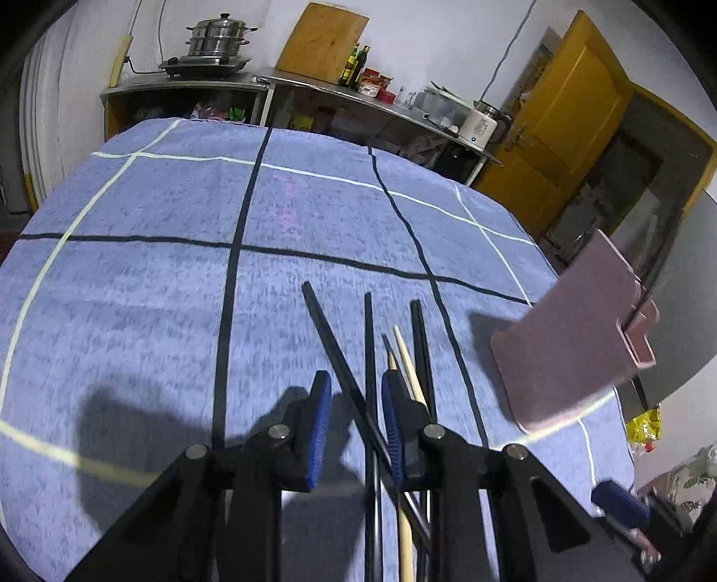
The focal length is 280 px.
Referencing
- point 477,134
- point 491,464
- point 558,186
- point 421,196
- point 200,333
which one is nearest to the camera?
point 491,464

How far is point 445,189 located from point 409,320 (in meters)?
0.33

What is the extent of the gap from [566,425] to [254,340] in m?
0.29

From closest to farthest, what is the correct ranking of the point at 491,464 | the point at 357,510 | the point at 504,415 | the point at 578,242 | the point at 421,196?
1. the point at 491,464
2. the point at 357,510
3. the point at 504,415
4. the point at 421,196
5. the point at 578,242

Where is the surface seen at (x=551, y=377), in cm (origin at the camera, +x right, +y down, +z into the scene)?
(14.6, 5.2, 16.1)

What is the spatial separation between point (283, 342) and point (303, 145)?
0.31 meters

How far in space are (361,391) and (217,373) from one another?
0.08m

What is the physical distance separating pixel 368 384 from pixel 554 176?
6.200ft

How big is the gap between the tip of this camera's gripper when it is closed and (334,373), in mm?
28

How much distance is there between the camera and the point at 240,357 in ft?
0.46

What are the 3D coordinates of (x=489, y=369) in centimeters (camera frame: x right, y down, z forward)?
(10.9, 5.0, 20.2)

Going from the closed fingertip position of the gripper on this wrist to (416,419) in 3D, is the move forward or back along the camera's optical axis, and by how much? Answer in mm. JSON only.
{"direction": "back", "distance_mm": 46}

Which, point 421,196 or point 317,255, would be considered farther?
point 421,196

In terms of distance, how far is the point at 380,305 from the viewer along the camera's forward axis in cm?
20.1

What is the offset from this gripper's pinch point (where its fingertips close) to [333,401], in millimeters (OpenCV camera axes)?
(-11, 17, 14)

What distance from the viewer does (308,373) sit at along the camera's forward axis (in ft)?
0.49

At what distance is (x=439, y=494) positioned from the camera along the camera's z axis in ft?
0.17

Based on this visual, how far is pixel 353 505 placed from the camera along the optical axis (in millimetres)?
112

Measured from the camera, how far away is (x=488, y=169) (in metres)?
1.22

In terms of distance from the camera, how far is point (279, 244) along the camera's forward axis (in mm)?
202

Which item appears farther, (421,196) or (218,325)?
(421,196)

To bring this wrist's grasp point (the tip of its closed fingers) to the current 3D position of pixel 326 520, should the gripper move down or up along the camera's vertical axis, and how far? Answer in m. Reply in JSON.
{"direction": "down", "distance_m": 0.067}

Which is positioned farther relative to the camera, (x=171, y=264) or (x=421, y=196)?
(x=421, y=196)

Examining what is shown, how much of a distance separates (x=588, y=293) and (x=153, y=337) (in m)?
0.28

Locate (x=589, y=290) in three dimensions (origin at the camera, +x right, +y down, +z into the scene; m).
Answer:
(0.161, -0.012, 0.139)

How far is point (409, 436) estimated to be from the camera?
0.08m

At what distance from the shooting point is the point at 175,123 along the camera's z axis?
0.29 m
